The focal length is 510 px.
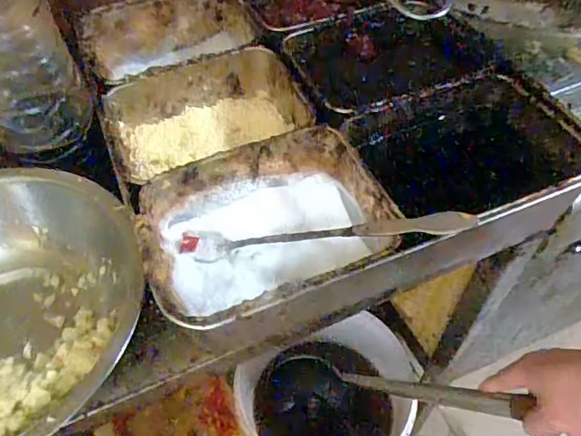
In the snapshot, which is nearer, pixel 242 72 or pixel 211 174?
pixel 211 174

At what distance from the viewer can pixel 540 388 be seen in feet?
1.381

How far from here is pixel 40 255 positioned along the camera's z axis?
34.1cm

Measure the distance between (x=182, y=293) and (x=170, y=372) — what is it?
0.048m

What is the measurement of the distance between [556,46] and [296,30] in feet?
1.062

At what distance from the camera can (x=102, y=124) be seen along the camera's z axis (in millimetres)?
348

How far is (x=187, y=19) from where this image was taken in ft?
1.533

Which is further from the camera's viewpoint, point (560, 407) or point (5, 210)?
point (560, 407)

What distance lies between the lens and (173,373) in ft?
0.993

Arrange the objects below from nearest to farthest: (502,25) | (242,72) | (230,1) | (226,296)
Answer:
(226,296) → (242,72) → (230,1) → (502,25)

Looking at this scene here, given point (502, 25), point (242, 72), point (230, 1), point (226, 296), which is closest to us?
point (226, 296)

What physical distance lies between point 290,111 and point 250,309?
7.44 inches

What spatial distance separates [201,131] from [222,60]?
57mm

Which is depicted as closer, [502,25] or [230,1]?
[230,1]

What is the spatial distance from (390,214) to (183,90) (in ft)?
0.646

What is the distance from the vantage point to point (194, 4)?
46.0 centimetres

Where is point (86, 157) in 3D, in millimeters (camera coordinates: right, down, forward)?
(-138, -41, 340)

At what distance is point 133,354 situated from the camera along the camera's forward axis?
0.299 m

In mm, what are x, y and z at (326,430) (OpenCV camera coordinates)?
(44, 257, 624)

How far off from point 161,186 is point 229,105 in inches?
4.88

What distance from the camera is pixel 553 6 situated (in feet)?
1.917

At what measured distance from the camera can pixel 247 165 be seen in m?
0.333

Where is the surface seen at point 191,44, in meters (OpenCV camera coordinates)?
(-0.094, -0.165, 0.485)
